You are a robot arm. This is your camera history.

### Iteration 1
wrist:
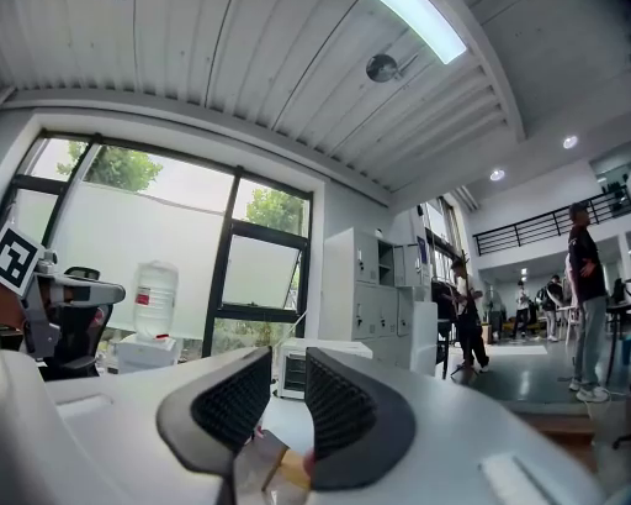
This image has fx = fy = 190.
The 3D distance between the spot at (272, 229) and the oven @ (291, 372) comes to 1.41 metres.

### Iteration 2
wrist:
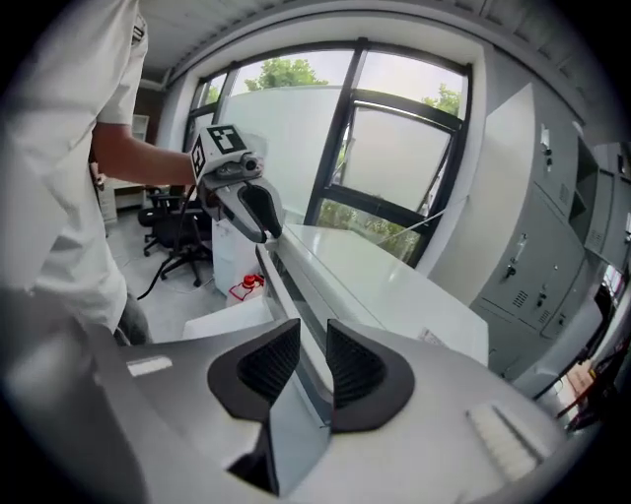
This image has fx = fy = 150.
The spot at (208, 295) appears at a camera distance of 1.12 metres.
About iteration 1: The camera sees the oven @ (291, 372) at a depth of 0.78 metres.
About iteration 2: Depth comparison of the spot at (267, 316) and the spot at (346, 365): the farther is the spot at (267, 316).

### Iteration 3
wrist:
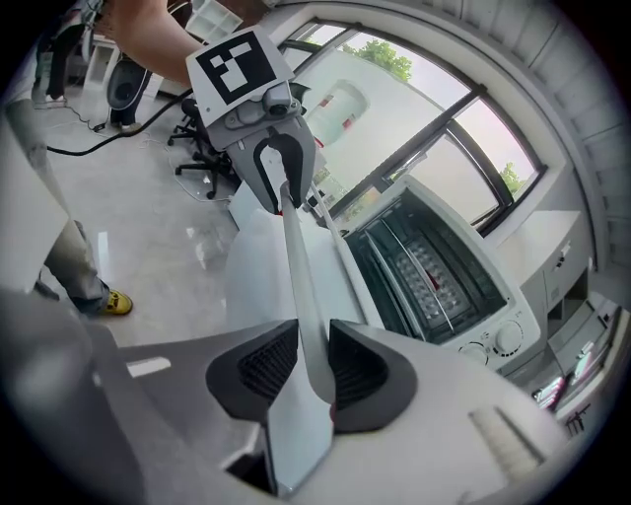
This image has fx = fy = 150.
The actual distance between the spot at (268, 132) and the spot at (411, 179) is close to 0.32 metres.
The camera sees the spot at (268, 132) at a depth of 0.14 metres.
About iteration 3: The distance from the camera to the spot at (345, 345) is 0.08 metres.
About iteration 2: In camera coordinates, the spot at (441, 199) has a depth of 0.80 metres.
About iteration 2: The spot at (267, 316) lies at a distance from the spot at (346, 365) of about 0.38 metres.
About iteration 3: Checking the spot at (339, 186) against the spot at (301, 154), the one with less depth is the spot at (301, 154).
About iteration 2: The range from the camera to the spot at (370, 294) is 0.17 metres.
